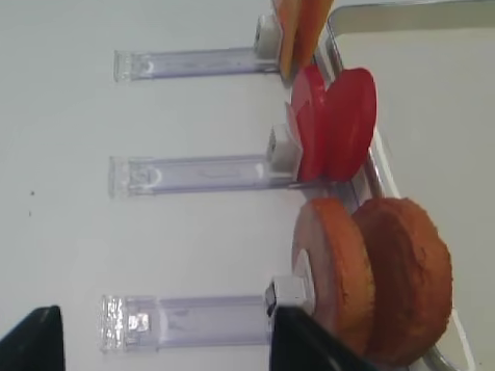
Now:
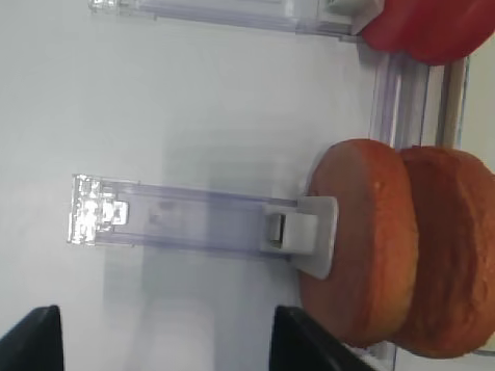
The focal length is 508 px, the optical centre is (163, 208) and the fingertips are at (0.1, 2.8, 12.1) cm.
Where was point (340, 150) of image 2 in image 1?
[303, 212]
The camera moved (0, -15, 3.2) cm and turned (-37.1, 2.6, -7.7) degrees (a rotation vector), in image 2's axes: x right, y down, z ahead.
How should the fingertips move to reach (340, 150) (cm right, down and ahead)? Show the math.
Same point in image 1: (303, 212)
Lens distortion: small
Corrected for the turn = (303, 212) rotated by (37.1, -2.6, 7.7) degrees = (330, -141)
Parallax in y = -141 − 150 = -291 px
Pixels from centre = -141 − 208 = -349 px
Depth = (focal length × move down − pixels from centre × move ahead) / parallax = (508 × (-15) − (-349) × 3.2) / (-291) = (-7620 − (-1116.8)) / (-291) = -6503.2 / (-291) = 22.3 cm
Right of the camera = (x − centre x) × depth / focal length = (340 − 163) × 22.3 / 508 = 7.8 cm
Down from the camera = (y − centre y) × depth / focal length = (150 − 208) × 22.3 / 508 = -2.5 cm
Offset = (right, down, depth) − fingertips = (7.8, -2.5, 22.3) − (0.1, 2.8, 12.1) = (7.7, -5.3, 10.2) cm
Between the fingers? no
